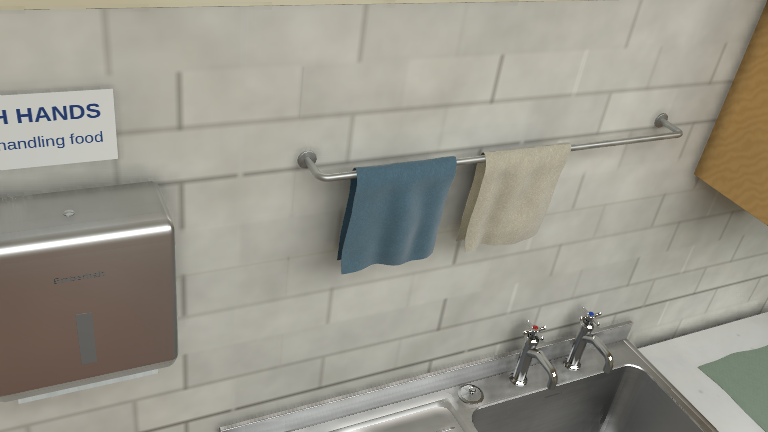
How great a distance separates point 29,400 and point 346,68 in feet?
2.562

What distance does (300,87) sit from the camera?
4.049ft

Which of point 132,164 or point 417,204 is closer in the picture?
point 132,164

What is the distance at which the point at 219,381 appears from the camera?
1541 millimetres

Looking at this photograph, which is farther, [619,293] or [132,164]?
[619,293]

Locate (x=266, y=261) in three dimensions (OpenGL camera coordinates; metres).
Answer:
(-0.226, -0.087, -1.414)

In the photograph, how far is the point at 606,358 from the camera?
73.82 inches

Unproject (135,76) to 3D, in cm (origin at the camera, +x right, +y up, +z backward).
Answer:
(-37.3, 20.9, -110.3)

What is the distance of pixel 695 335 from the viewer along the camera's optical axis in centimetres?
227.8

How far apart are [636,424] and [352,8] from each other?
1505 millimetres

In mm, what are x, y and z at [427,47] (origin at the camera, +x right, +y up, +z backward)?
(77, 298, -1299)

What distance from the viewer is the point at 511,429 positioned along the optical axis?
1.965m

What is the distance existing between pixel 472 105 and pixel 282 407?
0.806m

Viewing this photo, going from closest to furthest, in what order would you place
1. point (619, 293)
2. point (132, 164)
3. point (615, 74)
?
point (132, 164) < point (615, 74) < point (619, 293)

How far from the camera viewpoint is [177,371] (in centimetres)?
147.4

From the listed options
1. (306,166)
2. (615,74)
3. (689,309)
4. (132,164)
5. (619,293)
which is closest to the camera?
(132,164)

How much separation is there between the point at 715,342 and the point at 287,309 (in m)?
1.445

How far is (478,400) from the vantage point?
73.08 inches

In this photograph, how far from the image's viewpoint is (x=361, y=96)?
1297 millimetres

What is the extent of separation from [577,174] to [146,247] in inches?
38.50

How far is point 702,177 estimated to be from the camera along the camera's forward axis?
183.1 centimetres

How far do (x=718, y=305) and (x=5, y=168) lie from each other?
2050 mm

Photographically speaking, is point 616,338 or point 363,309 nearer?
point 363,309
